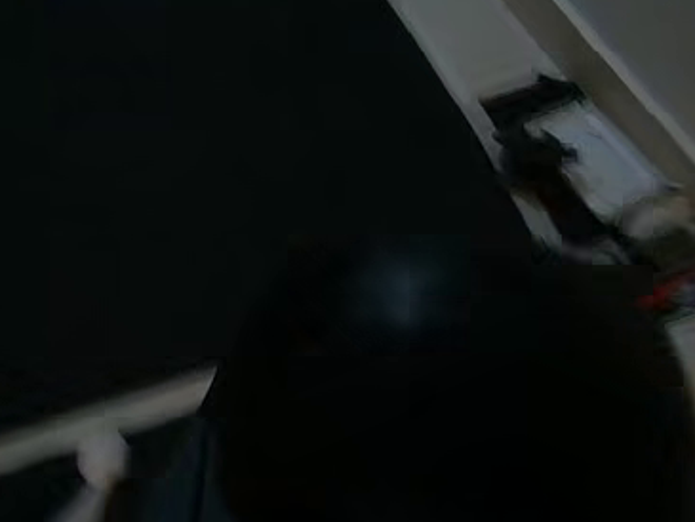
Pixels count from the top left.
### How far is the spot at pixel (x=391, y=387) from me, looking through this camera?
The depth is 0.111 metres.

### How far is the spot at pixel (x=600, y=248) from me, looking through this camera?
The depth is 0.963 metres.

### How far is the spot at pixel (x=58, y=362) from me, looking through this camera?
The depth is 0.924 metres.

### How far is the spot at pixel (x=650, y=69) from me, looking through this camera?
The depth is 0.953 metres.

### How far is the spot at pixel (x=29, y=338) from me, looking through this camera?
The depth is 0.942 metres.

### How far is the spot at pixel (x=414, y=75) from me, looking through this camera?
The depth is 1.148 metres.

